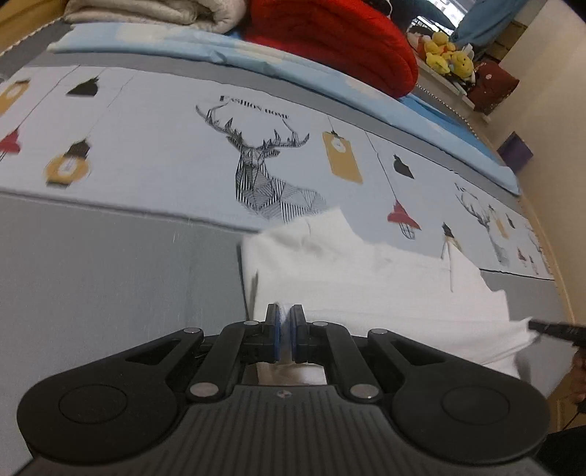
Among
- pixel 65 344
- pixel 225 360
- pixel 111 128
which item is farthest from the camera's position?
pixel 111 128

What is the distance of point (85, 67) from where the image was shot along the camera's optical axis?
32.7 centimetres

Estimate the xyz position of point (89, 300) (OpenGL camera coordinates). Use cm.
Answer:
(-16.9, -4.7, -18.7)

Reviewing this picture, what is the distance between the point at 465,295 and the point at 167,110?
1.840 ft

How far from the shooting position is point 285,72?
0.530 metres

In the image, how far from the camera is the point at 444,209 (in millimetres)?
525

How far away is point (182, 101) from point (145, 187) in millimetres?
194

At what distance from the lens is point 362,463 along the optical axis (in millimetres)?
38

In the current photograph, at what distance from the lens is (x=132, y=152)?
0.281 meters

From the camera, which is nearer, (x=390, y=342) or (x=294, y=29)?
(x=390, y=342)

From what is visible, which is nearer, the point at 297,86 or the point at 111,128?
the point at 111,128

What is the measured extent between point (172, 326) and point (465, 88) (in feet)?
6.277

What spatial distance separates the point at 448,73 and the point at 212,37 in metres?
1.392

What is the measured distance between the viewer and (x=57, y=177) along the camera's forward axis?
8.70 inches

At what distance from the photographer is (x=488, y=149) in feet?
3.616

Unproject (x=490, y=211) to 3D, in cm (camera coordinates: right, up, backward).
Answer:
(64.2, 10.8, -67.7)

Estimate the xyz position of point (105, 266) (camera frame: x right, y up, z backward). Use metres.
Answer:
(-0.164, -0.018, -0.208)

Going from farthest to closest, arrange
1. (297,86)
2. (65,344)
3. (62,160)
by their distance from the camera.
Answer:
1. (297,86)
2. (62,160)
3. (65,344)

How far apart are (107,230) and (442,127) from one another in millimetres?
1155

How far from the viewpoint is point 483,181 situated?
81.4 cm

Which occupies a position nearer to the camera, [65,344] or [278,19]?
[65,344]

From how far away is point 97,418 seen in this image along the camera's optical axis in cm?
4.1

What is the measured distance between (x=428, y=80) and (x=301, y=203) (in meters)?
1.397
